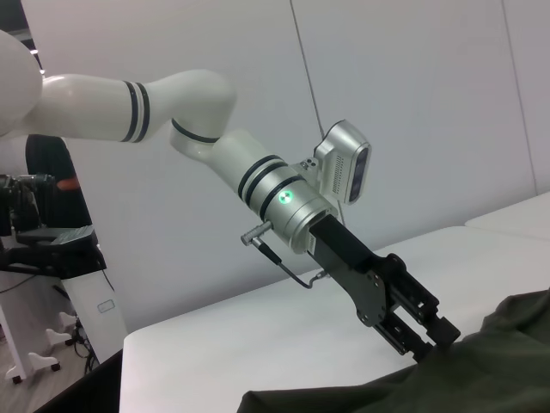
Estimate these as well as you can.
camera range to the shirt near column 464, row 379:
43.2 centimeters
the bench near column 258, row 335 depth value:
66.7 centimeters
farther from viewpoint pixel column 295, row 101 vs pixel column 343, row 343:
Pixel column 295, row 101
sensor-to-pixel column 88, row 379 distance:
74.4 centimeters
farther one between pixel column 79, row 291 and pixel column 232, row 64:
Pixel column 79, row 291
